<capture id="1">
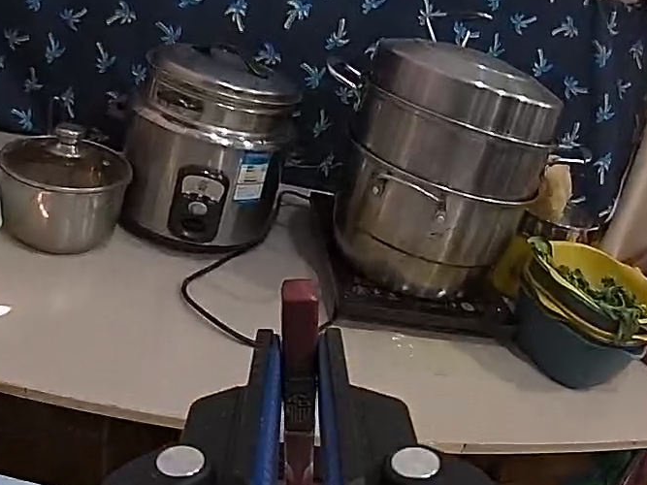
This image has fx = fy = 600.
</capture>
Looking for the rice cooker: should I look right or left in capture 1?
left
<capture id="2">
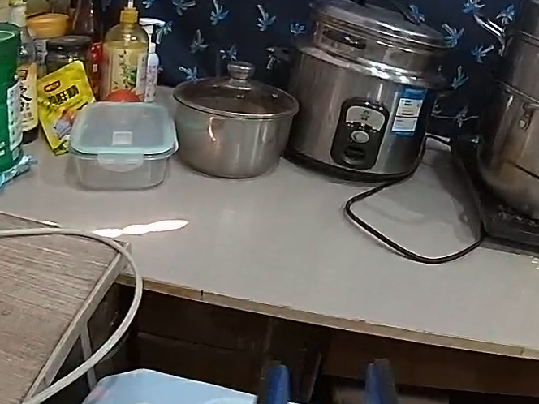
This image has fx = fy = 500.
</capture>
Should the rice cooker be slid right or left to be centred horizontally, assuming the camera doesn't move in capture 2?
left
